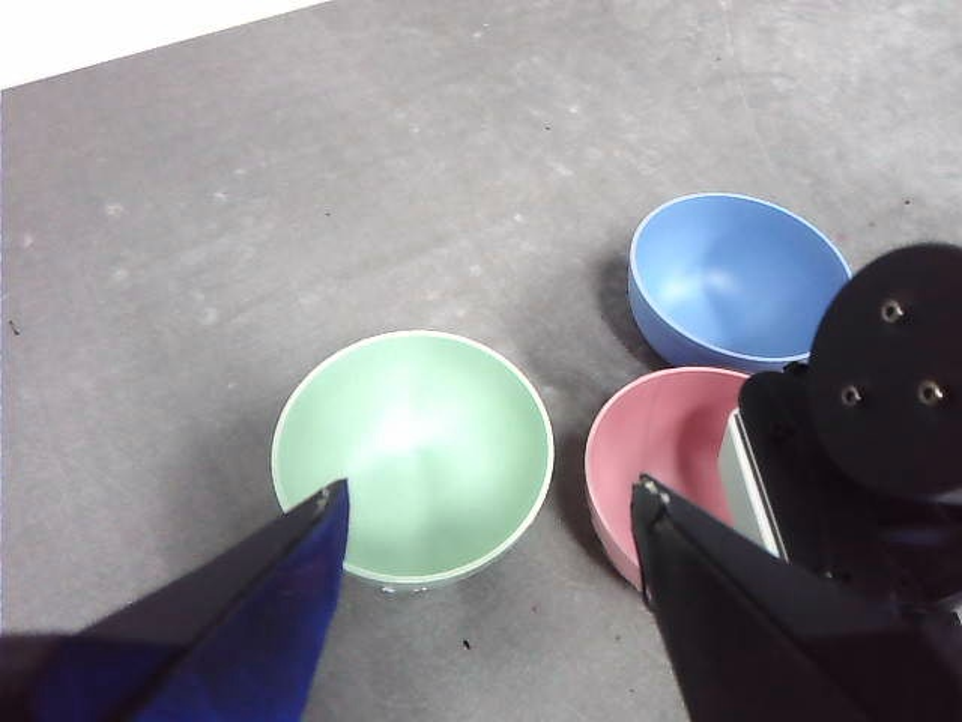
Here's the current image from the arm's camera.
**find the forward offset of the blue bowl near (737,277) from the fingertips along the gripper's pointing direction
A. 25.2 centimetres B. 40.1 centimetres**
B

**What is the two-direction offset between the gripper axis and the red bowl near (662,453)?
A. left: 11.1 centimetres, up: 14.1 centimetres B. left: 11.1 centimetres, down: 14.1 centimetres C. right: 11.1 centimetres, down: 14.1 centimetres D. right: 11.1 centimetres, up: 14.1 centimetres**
C

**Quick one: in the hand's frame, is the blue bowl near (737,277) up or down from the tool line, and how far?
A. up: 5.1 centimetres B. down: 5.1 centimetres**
B

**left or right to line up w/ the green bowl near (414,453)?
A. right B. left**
B

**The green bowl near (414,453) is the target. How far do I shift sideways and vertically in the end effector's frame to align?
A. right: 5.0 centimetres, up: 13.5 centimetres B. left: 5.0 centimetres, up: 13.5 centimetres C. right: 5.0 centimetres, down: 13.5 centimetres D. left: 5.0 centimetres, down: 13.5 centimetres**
D

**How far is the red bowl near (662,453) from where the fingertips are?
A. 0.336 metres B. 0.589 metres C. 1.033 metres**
A

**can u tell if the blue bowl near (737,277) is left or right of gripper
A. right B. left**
A

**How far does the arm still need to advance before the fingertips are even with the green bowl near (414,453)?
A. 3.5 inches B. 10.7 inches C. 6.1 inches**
B

